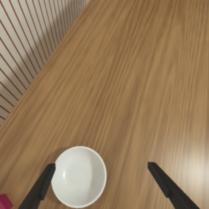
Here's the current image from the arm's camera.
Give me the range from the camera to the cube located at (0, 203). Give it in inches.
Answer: 8.1in
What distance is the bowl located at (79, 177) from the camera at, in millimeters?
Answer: 256mm
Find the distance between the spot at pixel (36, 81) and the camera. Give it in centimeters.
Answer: 33.2cm
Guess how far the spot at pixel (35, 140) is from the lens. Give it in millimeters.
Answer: 276mm
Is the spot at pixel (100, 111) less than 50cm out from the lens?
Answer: yep
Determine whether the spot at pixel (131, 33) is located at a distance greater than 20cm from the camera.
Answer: yep
